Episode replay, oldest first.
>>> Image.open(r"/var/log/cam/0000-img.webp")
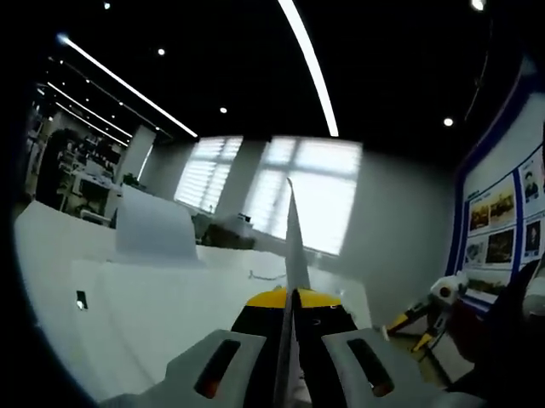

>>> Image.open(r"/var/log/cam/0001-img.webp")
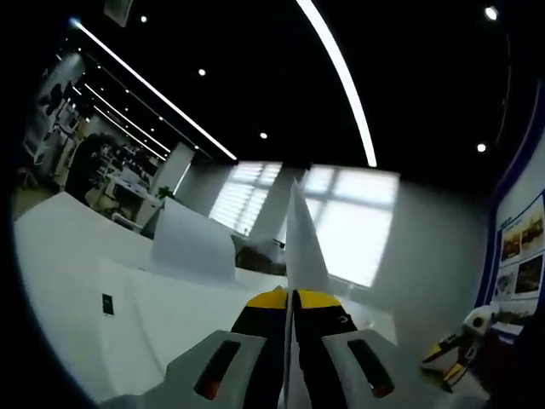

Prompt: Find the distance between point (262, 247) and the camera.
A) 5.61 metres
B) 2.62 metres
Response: B)

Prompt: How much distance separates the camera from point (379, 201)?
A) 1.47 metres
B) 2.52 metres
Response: B)

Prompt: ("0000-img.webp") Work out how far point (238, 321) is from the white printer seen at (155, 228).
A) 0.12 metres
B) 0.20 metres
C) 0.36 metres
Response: C)

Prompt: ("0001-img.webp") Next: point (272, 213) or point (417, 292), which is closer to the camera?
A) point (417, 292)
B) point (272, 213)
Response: A)

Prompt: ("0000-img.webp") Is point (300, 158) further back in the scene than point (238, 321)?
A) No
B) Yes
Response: B)

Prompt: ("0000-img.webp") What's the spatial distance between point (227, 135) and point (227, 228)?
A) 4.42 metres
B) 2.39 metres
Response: B)

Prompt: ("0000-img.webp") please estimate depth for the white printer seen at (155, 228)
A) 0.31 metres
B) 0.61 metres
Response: A)

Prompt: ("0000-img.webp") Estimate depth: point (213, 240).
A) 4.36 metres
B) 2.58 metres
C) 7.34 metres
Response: B)

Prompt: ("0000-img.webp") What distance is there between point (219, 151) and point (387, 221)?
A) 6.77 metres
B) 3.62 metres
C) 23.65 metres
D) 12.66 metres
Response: B)

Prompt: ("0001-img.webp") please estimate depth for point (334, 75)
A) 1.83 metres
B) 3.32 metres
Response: A)

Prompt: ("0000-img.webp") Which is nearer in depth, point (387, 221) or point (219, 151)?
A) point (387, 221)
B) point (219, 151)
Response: A)

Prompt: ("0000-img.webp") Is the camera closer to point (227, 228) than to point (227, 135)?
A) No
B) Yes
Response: B)

